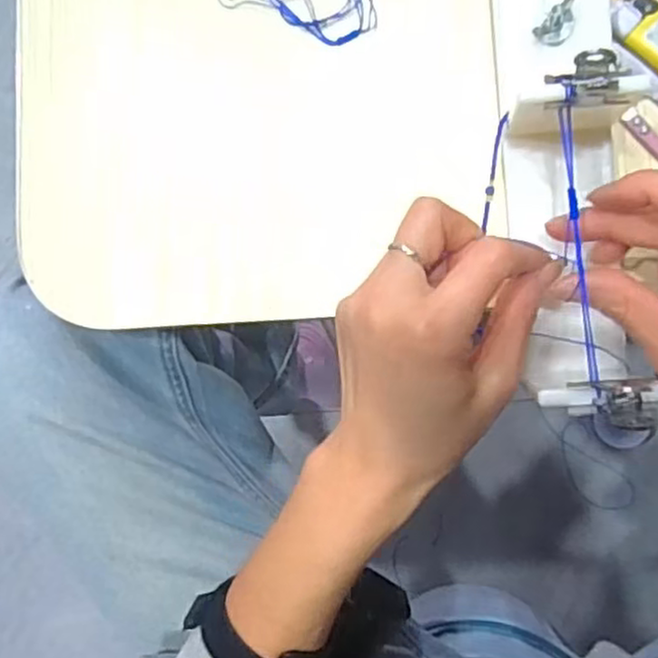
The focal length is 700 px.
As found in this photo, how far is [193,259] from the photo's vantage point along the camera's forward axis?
0.349 metres

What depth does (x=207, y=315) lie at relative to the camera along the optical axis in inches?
13.73

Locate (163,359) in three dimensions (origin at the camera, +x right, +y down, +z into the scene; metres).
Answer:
(-0.101, 0.018, 0.425)

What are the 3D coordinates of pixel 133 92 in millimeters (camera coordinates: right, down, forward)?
(-101, -123, 358)

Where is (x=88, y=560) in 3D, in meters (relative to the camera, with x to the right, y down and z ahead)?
(-0.138, 0.132, 0.402)

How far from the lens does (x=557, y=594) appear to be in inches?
30.68

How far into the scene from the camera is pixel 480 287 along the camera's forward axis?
0.255m

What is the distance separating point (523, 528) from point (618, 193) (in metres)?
0.614

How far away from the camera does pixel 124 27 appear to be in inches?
14.25

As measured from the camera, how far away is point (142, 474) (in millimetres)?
404

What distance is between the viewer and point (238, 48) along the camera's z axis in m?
0.352

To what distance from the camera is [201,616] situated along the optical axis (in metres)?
0.331

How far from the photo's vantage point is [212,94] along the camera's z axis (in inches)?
13.93

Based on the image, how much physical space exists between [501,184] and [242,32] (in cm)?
15.2
